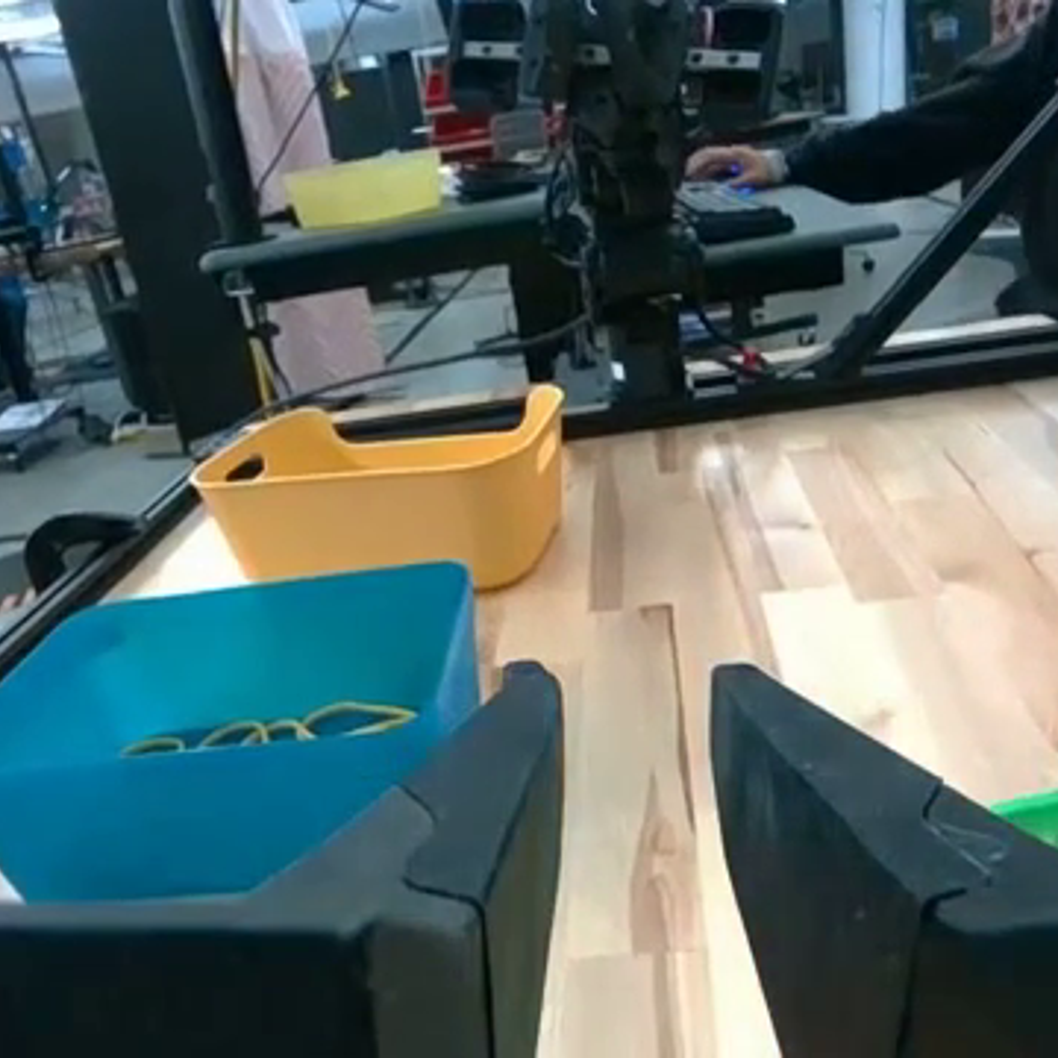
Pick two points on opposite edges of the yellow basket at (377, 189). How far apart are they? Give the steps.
Actual span ≈ 18.8 cm
Edge pixels: (291, 205), (438, 179)
Span in pixels = √((438 − 291)² + (205 − 179)²) = 149 px
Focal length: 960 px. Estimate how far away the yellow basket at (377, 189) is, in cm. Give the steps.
Depth = focal length × actual span ÷ span in pixels = 960 × 18.8 ÷ 149 = 121.1 cm
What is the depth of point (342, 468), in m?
0.646
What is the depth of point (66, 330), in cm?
509.7
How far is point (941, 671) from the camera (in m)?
0.394
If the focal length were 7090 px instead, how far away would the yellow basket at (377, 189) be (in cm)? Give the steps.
Depth = focal length × actual span ÷ span in pixels = 7090 × 18.8 ÷ 149 = 894.6 cm
